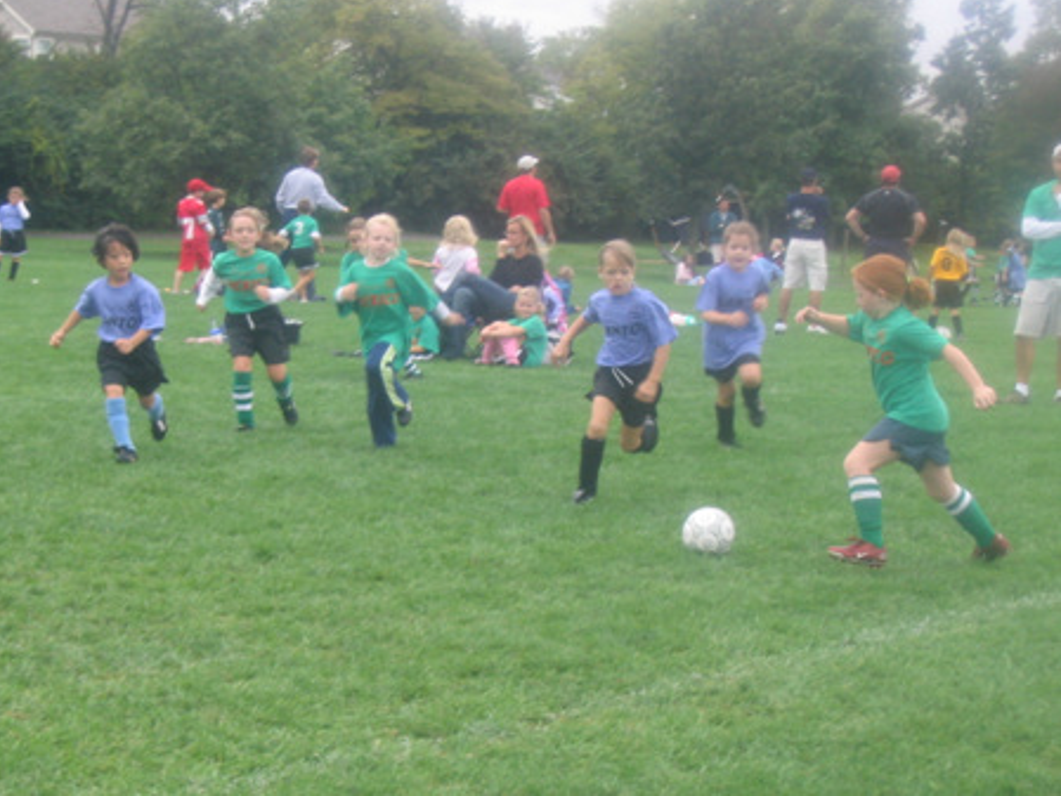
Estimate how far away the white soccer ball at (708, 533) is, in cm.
639.6
